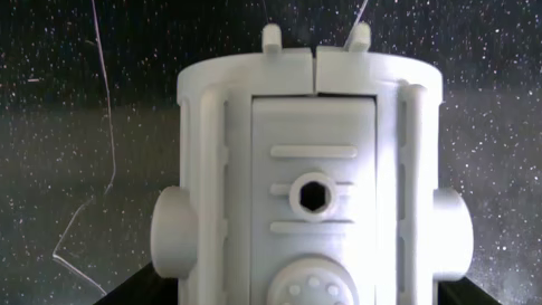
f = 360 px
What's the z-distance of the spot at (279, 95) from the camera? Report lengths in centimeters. Approximately 7.0 cm.
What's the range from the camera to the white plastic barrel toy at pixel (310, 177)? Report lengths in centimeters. 6.6 cm or so.
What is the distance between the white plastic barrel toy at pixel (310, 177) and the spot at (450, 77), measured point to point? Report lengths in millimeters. Best guess: 79 mm.
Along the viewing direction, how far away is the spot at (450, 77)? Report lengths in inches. I'd estimate 4.7 in.
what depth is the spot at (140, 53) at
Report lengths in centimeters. Maybe 12.1 cm.
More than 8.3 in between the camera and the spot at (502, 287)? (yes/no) No.
